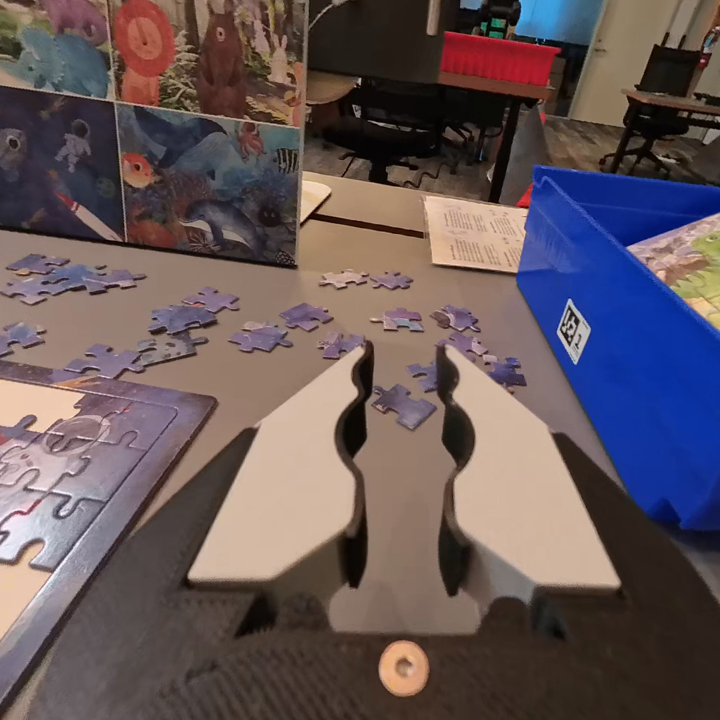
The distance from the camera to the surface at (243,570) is 65 mm.
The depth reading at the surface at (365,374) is 122 mm.
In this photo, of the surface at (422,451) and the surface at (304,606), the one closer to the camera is the surface at (304,606).
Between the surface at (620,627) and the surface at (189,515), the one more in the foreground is the surface at (620,627).
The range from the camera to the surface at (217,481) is 83 mm.
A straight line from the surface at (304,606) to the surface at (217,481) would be 33 mm long.
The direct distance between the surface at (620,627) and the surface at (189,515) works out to 71 mm.
